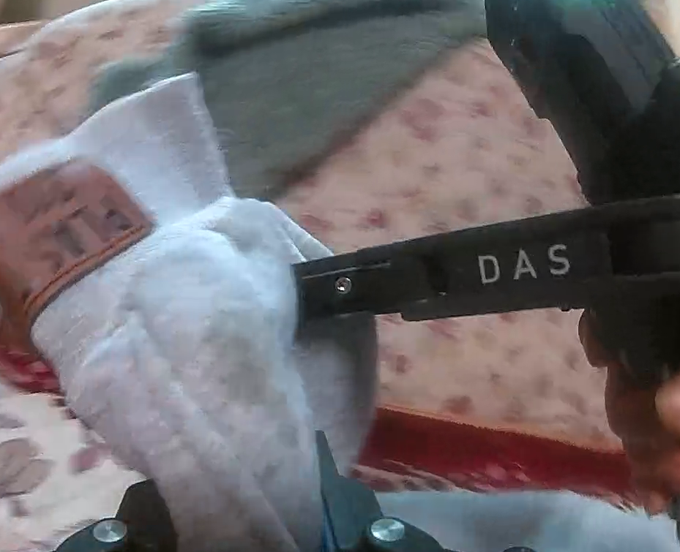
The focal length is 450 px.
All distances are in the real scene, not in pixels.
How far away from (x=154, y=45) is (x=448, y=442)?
24.06 inches

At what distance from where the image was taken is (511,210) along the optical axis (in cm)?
55.9

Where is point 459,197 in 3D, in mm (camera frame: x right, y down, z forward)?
(151, -100, 547)

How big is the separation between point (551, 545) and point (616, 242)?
0.941 feet

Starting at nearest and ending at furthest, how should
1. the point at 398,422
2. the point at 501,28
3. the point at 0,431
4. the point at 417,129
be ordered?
the point at 501,28
the point at 0,431
the point at 398,422
the point at 417,129

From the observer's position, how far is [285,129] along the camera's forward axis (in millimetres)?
498

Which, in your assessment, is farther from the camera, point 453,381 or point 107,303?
point 453,381

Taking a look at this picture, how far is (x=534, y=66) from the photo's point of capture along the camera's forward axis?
114mm

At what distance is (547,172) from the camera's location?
0.57 meters

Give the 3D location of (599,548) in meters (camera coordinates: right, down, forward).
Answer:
(0.212, 0.193, 0.256)

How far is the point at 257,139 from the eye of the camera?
49.1 centimetres

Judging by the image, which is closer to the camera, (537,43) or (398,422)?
(537,43)

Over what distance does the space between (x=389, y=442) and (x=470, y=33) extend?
0.55m

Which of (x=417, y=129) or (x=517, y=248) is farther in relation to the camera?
(x=417, y=129)

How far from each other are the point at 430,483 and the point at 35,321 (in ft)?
1.32

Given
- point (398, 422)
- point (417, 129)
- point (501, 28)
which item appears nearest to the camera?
point (501, 28)

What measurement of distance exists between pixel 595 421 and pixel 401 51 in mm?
539

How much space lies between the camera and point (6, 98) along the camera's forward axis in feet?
1.64

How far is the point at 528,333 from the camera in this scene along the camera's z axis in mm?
532

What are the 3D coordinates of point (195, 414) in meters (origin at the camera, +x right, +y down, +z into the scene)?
(-0.026, 0.025, 0.075)

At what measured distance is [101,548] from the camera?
5.9 cm

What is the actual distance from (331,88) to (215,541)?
518 millimetres

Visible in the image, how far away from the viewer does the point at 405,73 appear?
1.717ft
